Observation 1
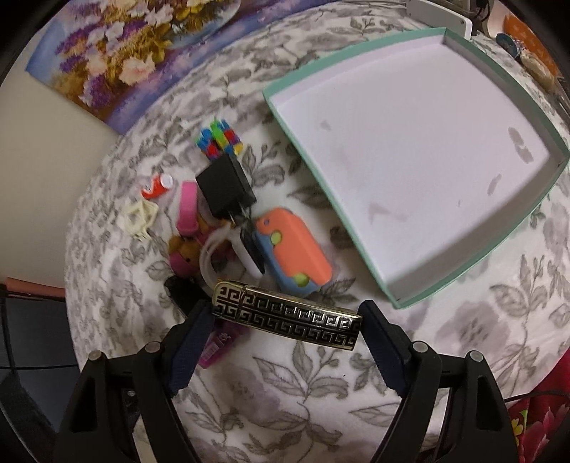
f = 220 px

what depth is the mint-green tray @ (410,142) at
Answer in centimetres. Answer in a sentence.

From where the picture was taken, the mint-green tray @ (410,142) is about 15.0 centimeters away.

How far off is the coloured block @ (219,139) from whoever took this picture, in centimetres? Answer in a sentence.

Relative to the camera, the coloured block @ (219,139) sits at a depth of 18.3 centimeters.

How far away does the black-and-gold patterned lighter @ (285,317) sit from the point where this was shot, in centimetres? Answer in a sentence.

From the lens, the black-and-gold patterned lighter @ (285,317) is about 10.8 centimeters away.

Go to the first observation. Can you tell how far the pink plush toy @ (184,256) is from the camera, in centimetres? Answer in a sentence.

The distance between the camera and the pink plush toy @ (184,256) comes out to 18.1 centimeters.

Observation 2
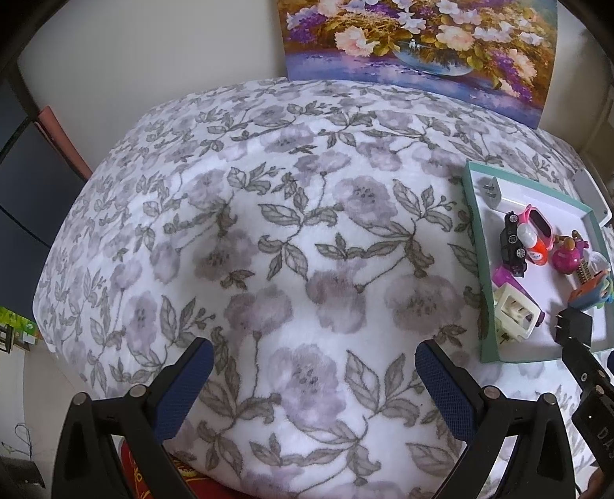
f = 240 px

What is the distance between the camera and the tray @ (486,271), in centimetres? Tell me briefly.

The camera depth at the tray @ (486,271) is 17.7 centimeters.

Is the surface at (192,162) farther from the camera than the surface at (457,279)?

Yes.

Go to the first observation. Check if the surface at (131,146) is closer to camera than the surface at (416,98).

No.

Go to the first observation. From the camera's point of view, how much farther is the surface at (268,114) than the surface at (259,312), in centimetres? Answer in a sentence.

Behind the surface at (259,312), at a greater camera distance, sits the surface at (268,114), by 10.1 centimeters.

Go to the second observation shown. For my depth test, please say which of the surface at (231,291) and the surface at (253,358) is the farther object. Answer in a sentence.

When the surface at (231,291) and the surface at (253,358) are compared by camera distance, the farther is the surface at (231,291).

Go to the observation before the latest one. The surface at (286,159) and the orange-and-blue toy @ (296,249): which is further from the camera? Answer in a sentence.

Depth comparison of the surface at (286,159) and the orange-and-blue toy @ (296,249): the farther is the surface at (286,159).

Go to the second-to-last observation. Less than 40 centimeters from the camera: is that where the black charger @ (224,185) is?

Yes.

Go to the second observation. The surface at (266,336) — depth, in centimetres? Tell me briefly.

The surface at (266,336) sits 20.1 centimeters from the camera.

